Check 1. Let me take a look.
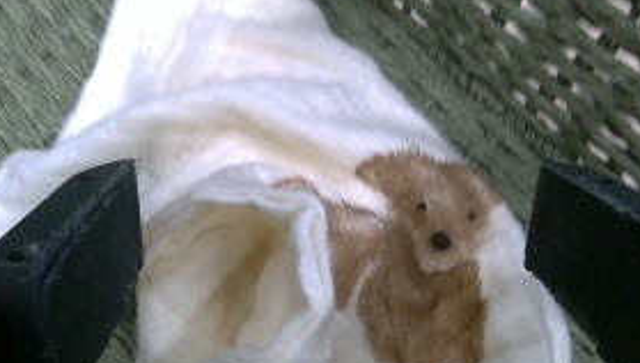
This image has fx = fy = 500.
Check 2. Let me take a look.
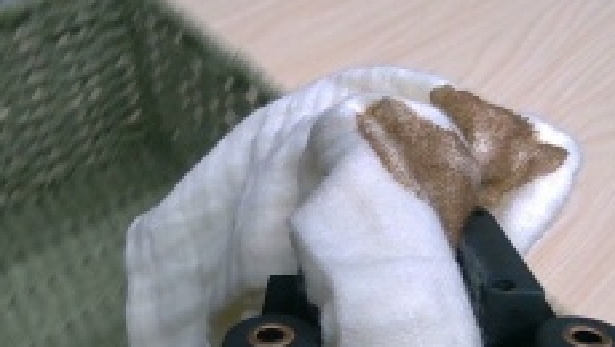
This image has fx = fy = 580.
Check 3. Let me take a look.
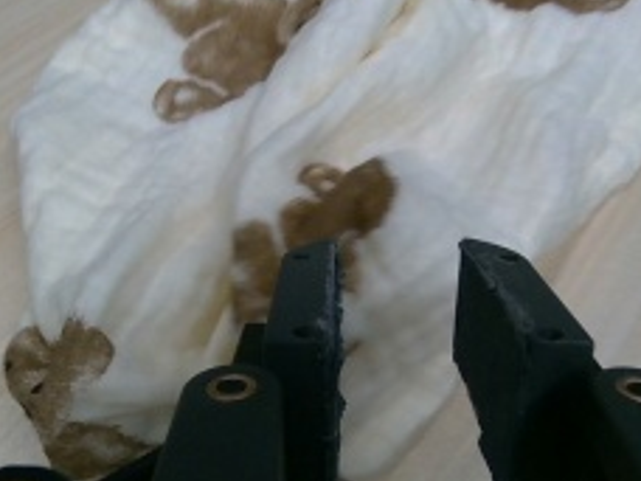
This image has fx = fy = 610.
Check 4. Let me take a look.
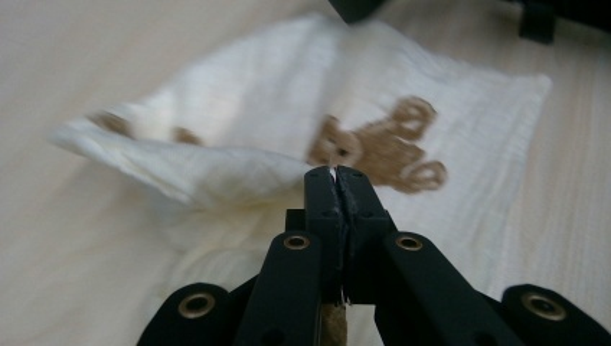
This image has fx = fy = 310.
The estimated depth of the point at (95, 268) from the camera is 0.139 m.
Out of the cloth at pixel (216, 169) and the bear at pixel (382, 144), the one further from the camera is the bear.
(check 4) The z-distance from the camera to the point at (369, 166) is 0.167 m.
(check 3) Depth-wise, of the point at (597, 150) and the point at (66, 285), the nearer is the point at (66, 285).
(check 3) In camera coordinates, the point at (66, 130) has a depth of 0.176 m.
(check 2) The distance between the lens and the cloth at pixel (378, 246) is 0.084 m.
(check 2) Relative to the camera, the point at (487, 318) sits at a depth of 0.079 m.
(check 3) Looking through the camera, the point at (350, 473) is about 0.139 m away.
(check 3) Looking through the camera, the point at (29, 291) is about 0.161 m away.
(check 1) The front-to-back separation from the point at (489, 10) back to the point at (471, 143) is 0.028 m.
